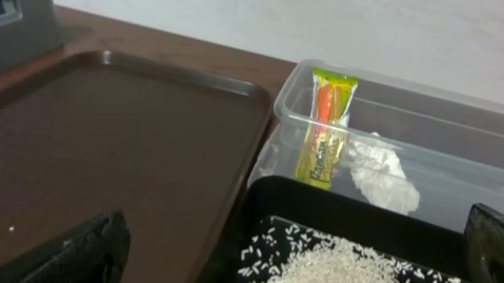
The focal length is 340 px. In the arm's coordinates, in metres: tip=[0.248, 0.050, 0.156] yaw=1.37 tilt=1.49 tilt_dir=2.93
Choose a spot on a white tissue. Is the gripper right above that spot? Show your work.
White tissue: at (384, 186)
Spot straight below the gripper: below the picture
Error right in the picture ≈ 0.109 m
Error up in the picture ≈ 0.186 m
Picture right, in the arm's axes = (cos(yaw), sin(yaw)) = (cos(1.37), sin(1.37)) = (0.199, 0.980)
Picture up, in the arm's axes = (-sin(yaw), cos(yaw)) = (-0.980, 0.199)
Move = error right × picture right + error up × picture up = 0.109 × (0.199, 0.980) + 0.186 × (-0.980, 0.199) = (-0.161, 0.144) m
New position = tip + move = (0.248, 0.050) + (-0.161, 0.144) = (0.087, 0.194) m
Length of the move = √((-0.161)² + 0.144²) = 0.216 m
Lined up (within 0.02 m)? 0.216 ≥ 0.02, so no
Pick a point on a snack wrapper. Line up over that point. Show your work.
Snack wrapper: at (336, 86)
Spot straight below the gripper: below the picture
Error right in the picture ≈ 0.055 m
Error up in the picture ≈ 0.252 m
Picture right, in the arm's axes = (cos(yaw), sin(yaw)) = (cos(1.37), sin(1.37)) = (0.199, 0.980)
Picture up, in the arm's axes = (-sin(yaw), cos(yaw)) = (-0.980, 0.199)
Move = error right × picture right + error up × picture up = 0.055 × (0.199, 0.980) + 0.252 × (-0.980, 0.199) = (-0.236, 0.104) m
New position = tip + move = (0.248, 0.050) + (-0.236, 0.104) = (0.012, 0.154) m
Length of the move = √((-0.236)² + 0.104²) = 0.258 m
Lined up before moving (within 0.02 m)? 0.258 ≥ 0.02, so no
